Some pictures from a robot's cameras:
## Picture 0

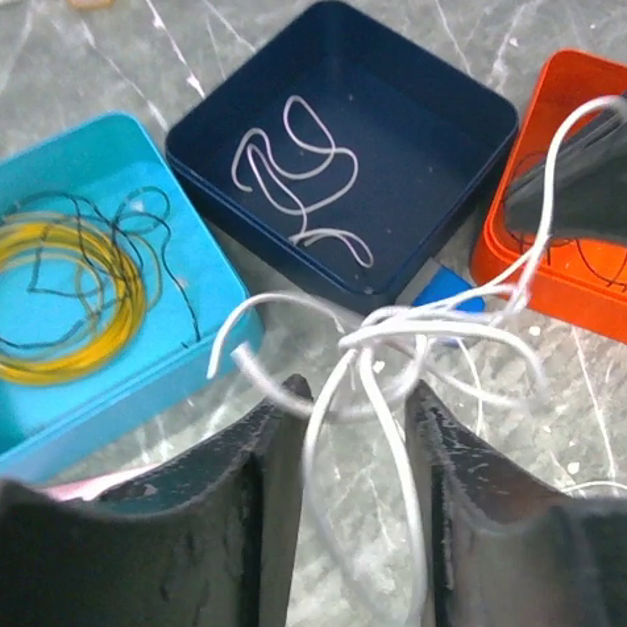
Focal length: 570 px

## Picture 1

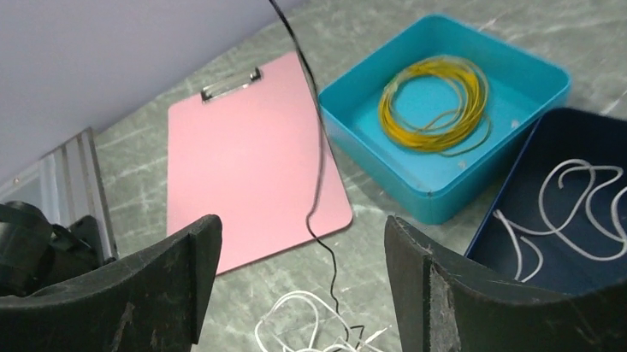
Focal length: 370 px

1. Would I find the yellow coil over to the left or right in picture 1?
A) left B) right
B
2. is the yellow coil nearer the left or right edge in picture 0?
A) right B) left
B
